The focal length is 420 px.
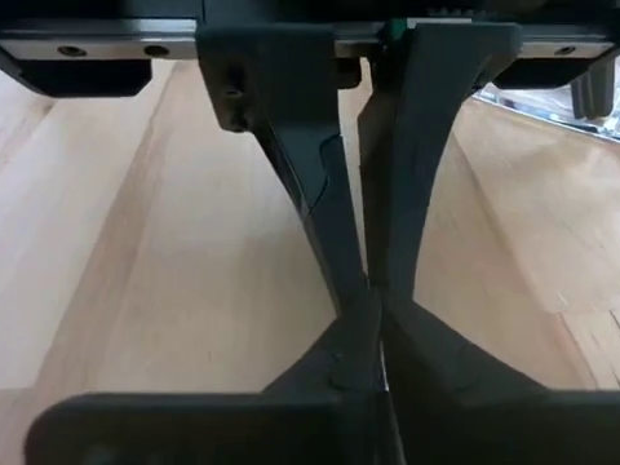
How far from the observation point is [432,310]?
0.131m

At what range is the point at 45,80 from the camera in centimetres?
10.9

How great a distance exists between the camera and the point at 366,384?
6.0 centimetres

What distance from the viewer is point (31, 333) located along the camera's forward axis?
0.127m

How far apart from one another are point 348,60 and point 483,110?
0.416 ft

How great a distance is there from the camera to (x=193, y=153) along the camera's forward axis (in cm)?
19.5

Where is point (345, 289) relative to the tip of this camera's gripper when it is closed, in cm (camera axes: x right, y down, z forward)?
(-1.0, -0.3, 0.7)

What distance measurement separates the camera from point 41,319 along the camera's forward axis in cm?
13.1

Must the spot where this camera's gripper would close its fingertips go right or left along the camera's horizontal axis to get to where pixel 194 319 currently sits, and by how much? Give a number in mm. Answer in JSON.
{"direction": "left", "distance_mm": 54}

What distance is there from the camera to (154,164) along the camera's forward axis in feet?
0.620

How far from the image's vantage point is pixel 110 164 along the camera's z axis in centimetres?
18.9

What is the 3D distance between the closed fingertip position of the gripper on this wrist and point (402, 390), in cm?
2.8

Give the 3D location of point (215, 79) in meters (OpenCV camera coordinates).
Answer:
(-0.025, -0.040, 0.113)

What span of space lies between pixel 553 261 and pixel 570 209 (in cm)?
3.4

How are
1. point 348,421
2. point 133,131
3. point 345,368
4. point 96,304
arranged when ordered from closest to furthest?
point 348,421 < point 345,368 < point 96,304 < point 133,131

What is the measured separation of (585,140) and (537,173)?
46 millimetres

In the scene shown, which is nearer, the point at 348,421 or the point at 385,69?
the point at 348,421

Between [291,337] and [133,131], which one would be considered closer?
[291,337]

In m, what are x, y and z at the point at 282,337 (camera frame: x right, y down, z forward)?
(-0.008, 0.031, 0.125)

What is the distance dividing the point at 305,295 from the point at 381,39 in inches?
3.14

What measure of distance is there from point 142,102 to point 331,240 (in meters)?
0.165

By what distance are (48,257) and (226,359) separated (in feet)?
0.250

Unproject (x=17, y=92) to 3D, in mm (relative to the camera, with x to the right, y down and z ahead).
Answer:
(-156, -75, 237)

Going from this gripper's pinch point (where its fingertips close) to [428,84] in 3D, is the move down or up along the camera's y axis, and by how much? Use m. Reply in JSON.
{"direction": "up", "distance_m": 0.060}

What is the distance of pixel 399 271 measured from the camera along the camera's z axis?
11.5cm

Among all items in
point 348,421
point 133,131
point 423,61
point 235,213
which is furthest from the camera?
point 133,131

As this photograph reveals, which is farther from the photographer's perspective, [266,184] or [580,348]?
[266,184]
